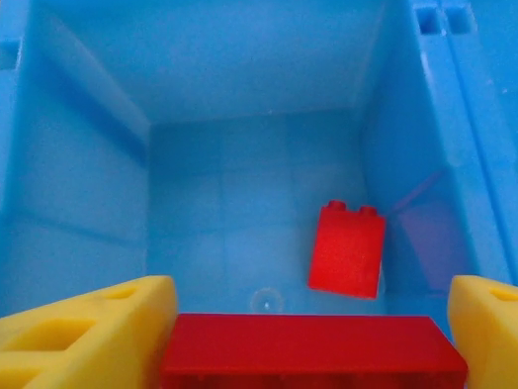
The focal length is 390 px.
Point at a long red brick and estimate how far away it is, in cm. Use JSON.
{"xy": [311, 351], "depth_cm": 7.5}
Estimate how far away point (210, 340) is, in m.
0.077
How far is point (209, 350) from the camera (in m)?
0.074
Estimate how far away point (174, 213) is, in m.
0.217
